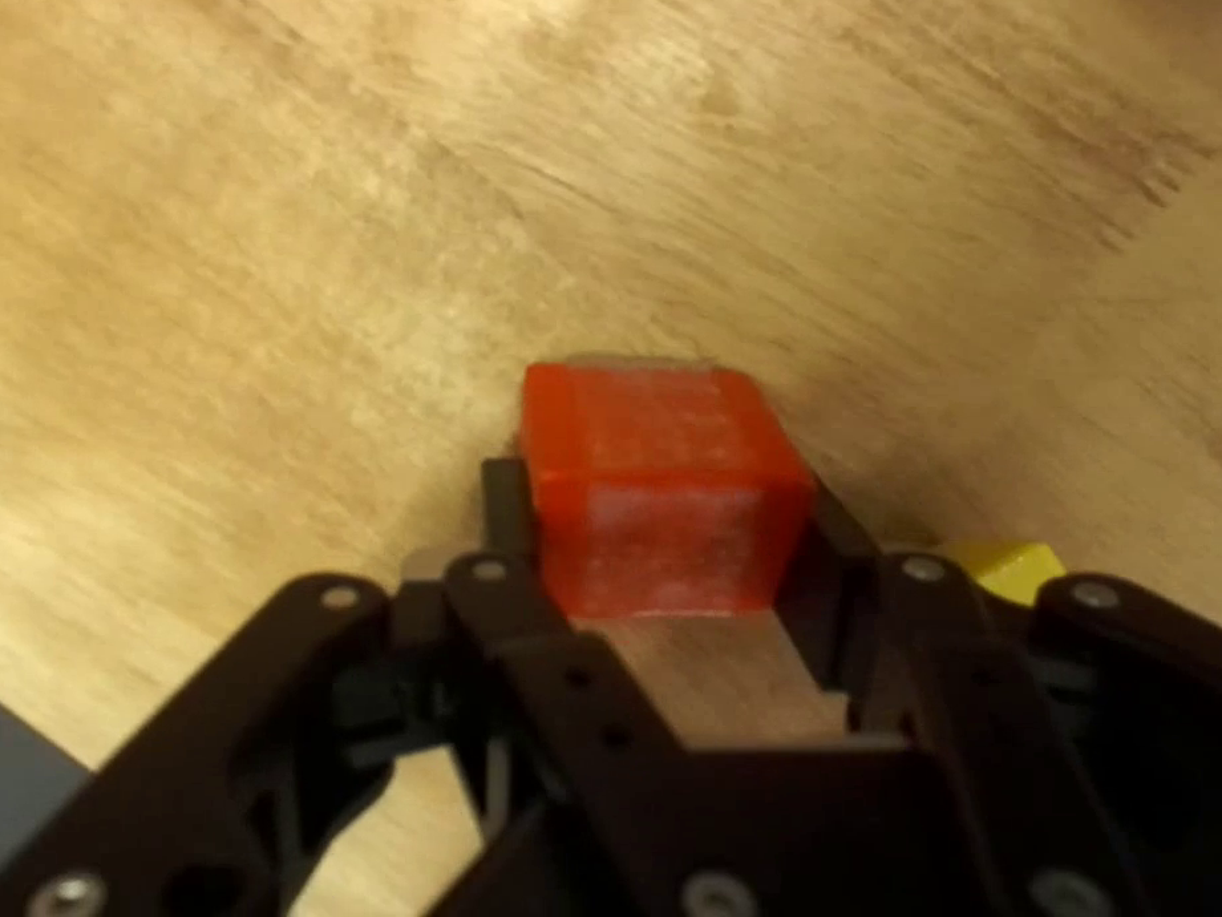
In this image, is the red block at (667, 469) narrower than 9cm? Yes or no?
yes
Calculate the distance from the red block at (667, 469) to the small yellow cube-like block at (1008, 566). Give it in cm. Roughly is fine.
6cm
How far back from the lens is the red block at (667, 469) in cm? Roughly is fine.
15cm
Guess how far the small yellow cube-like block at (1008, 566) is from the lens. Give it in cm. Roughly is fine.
16cm
